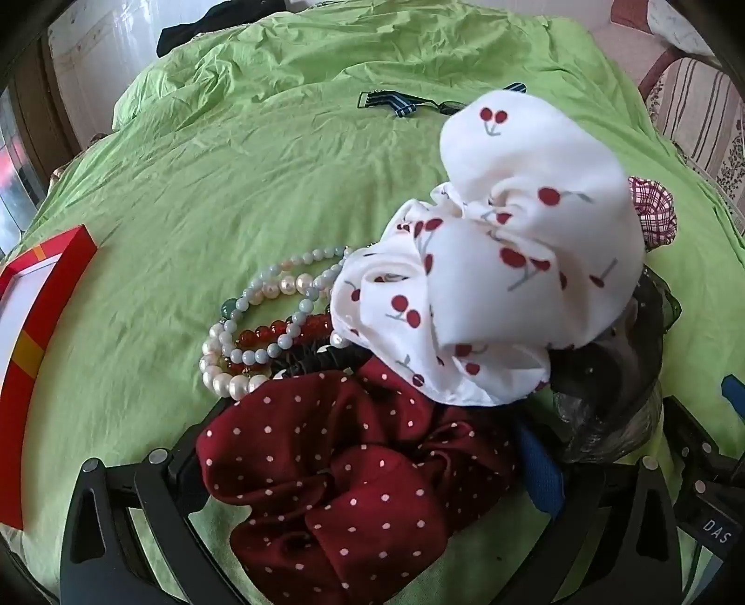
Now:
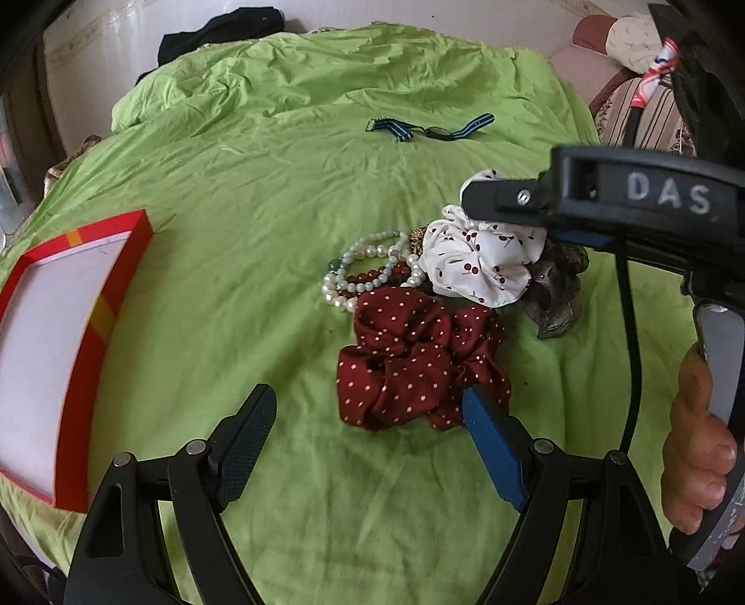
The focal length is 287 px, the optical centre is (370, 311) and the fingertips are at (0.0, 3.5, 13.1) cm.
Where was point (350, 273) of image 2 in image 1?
[245, 327]
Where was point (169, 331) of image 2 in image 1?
[67, 381]
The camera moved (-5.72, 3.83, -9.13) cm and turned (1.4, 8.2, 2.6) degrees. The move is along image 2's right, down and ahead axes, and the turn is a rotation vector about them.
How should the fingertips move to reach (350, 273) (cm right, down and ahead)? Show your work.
In image 1: (245, 327)
Lens distortion: small
Without the rotation = (245, 327) rotated by (-1.4, -8.2, -2.6) degrees = (193, 343)
Shift in x = 193 − 350 = -157 px
Pixels from centre = 193 − 370 = -177 px
Depth = (focal length × move right − pixels from centre × move ahead) / shift = (287 × (-5.72) − (-177) × (-9.13)) / (-157) = (-1641.64 − 1616.01) / (-157) = -3257.65 / (-157) = 20.7 cm
Right of the camera = (x − centre x) × depth / focal length = (350 − 370) × 20.7 / 287 = -1.4 cm
Down from the camera = (y − centre y) × depth / focal length = (273 − 311) × 20.7 / 287 = -2.7 cm
From the fingertips = (right, down, depth) − fingertips = (-1.4, -2.7, 20.7) − (0.0, 3.5, 13.1) = (-1.4, -6.2, 7.6) cm
Between the fingers? no
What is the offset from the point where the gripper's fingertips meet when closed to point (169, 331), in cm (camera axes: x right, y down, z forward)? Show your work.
In image 1: (67, 381)
Lens distortion: too large to triangulate
Depth ≈ 15.8 cm
Right of the camera ≈ -13.6 cm
Down from the camera ≈ 1.3 cm
From the fingertips = (right, down, depth) − fingertips = (-13.6, 1.3, 15.8) − (0.0, 3.5, 13.1) = (-13.6, -2.2, 2.7) cm
Between the fingers? no
